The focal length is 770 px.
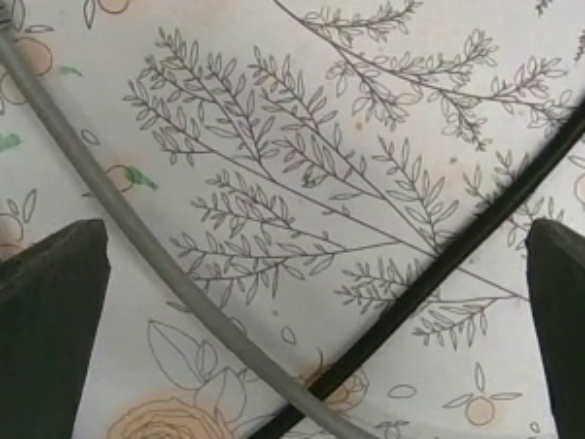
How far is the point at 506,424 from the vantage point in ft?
0.800

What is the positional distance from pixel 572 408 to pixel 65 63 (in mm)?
164

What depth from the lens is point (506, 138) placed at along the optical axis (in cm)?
22.4

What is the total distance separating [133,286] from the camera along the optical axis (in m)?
0.233

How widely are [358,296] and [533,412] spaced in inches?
2.66

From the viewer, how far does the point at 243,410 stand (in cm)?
24.2

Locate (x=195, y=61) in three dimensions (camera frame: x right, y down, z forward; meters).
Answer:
(-0.028, -0.046, 0.219)

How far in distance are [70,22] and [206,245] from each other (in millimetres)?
76

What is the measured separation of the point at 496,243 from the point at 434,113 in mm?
44

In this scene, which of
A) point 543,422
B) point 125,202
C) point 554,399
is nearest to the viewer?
point 554,399

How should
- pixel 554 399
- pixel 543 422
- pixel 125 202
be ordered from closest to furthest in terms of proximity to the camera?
pixel 554 399 < pixel 125 202 < pixel 543 422

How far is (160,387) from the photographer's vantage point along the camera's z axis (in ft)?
0.787

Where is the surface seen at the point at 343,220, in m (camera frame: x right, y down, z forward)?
(0.015, 0.000, 0.229)

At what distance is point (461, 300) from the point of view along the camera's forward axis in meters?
0.235

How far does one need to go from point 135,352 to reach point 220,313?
3.4cm

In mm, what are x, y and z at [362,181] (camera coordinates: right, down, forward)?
(21, -11, 227)

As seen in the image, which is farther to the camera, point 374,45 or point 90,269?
point 374,45

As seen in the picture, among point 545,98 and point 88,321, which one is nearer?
point 88,321

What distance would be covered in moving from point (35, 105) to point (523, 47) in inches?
5.50

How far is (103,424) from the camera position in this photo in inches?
9.54

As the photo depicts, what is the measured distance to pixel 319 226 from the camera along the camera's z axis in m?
0.229

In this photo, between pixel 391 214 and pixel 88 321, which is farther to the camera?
pixel 391 214

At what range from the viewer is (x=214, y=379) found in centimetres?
24.0
